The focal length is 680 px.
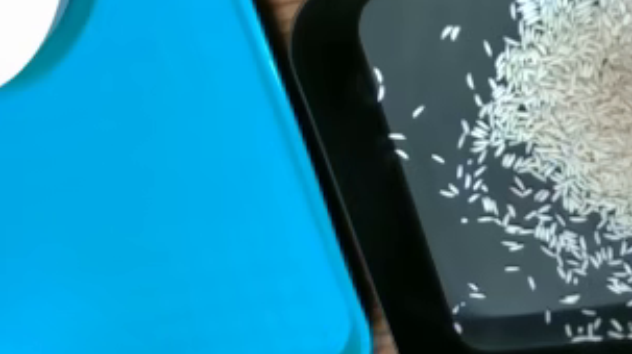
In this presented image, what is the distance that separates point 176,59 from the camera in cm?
30.5

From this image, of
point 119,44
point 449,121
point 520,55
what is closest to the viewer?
point 520,55

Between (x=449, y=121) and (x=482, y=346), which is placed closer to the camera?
(x=449, y=121)

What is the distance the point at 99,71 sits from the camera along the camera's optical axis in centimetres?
32.5

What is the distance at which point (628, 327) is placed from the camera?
26.8 cm

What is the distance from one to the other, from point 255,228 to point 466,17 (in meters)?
0.141

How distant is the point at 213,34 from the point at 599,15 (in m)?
0.155

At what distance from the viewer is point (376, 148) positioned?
0.277 m

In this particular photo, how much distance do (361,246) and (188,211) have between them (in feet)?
0.347

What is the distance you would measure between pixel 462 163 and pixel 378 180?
0.035m

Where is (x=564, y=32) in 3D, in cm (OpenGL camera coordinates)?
(8.9, 5.2, -23.3)

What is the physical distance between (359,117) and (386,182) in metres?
0.030

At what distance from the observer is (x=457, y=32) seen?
0.250 metres

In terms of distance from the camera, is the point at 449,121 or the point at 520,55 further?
the point at 449,121

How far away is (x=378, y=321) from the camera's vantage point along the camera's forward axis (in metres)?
0.319

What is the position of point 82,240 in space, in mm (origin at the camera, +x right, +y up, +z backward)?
(-119, -34, -373)

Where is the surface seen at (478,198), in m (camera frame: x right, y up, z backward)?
(0.067, -0.009, -0.272)

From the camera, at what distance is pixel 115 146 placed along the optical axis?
339 millimetres

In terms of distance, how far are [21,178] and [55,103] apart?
0.053 m

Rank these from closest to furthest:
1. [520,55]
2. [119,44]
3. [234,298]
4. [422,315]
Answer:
[520,55] < [422,315] < [119,44] < [234,298]

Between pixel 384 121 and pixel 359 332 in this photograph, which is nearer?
pixel 384 121

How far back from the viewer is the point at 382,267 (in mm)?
274

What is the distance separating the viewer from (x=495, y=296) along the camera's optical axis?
0.288 meters
